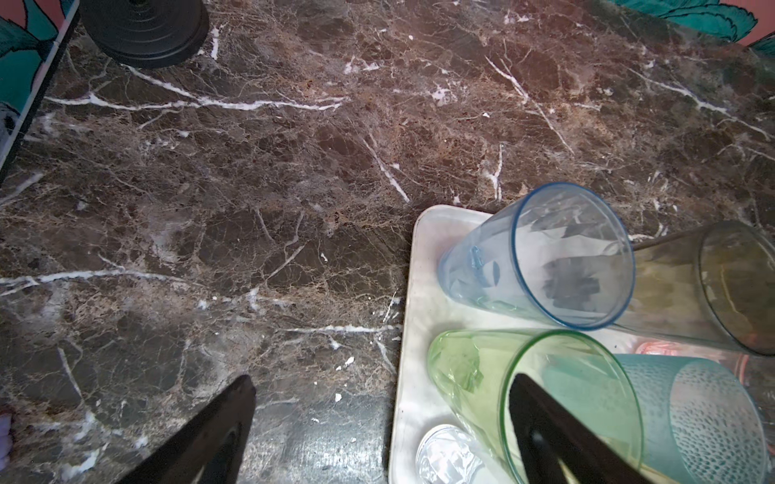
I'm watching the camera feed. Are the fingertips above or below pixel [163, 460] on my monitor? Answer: The fingertips appear above pixel [163, 460] in the picture.
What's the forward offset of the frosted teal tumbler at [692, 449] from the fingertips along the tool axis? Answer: Ignoring sideways offset, the frosted teal tumbler at [692, 449] is ahead of the fingertips along the gripper's pointing direction by 33 mm.
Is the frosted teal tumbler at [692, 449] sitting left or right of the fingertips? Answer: The lateral correction needed for the frosted teal tumbler at [692, 449] is to the right.
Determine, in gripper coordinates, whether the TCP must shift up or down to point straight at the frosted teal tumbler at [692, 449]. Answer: In the tool frame, pointing straight at the frosted teal tumbler at [692, 449] requires the gripper to move down.
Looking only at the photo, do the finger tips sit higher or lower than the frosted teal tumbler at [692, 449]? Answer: The finger tips are higher in the photo.
